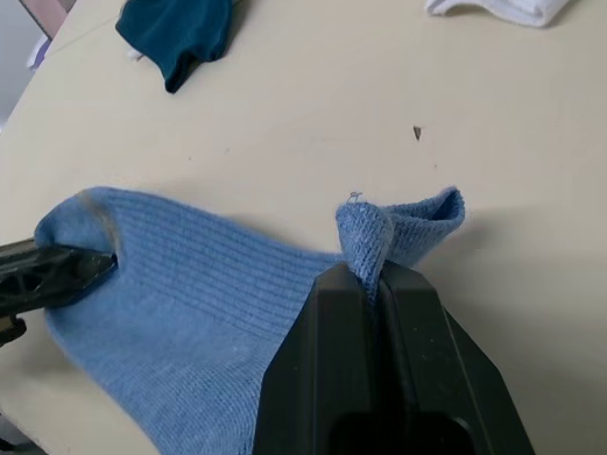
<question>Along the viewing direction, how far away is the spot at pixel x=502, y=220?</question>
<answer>roughly 0.130 metres</answer>
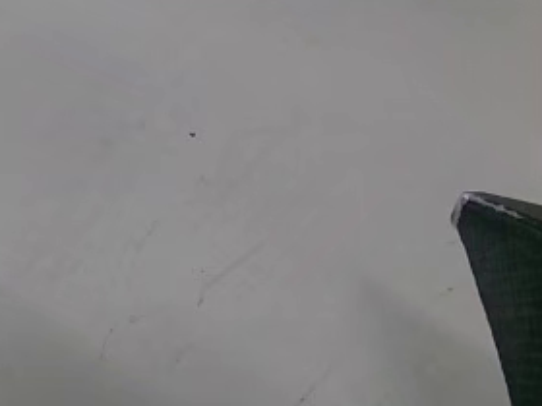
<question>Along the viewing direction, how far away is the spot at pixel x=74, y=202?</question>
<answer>roughly 0.144 metres</answer>
